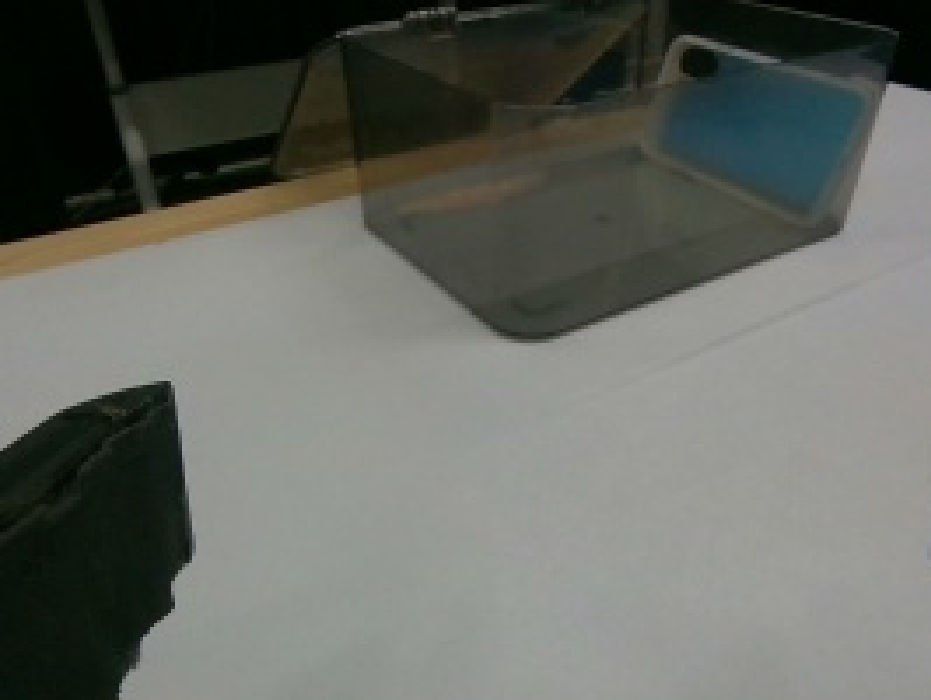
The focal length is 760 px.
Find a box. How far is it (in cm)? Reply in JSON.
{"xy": [610, 138], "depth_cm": 29.0}
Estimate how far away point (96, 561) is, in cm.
7.1
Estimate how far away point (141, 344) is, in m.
0.330
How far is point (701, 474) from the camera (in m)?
0.261
